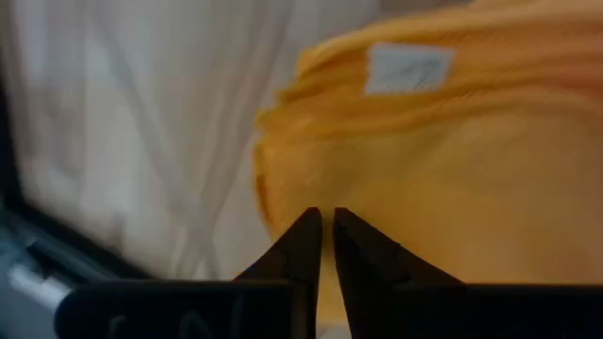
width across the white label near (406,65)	1.8 cm
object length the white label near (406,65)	3.1 cm
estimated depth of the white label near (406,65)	12.1 cm
